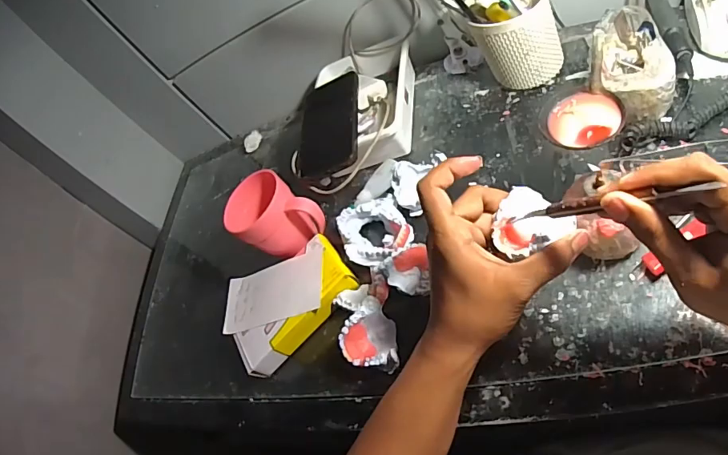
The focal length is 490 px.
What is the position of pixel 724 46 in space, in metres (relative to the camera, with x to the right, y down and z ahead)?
(0.378, -0.215, 0.408)

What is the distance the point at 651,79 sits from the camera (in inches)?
15.35

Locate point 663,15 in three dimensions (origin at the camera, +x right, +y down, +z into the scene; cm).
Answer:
(31.9, -25.3, 44.4)

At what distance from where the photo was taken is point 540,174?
47.9 cm

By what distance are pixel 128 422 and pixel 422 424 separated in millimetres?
553

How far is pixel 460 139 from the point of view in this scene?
56.6cm

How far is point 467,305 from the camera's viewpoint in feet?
1.14

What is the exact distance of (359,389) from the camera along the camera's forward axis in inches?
18.35

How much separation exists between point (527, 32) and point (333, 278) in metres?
0.33

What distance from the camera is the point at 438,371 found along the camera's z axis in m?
0.36

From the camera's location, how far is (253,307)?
55.6 cm

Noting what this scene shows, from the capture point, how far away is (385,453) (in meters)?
0.36

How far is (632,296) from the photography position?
36.7 cm

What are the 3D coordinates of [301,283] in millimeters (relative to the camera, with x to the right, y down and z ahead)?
(-69, 59, 535)
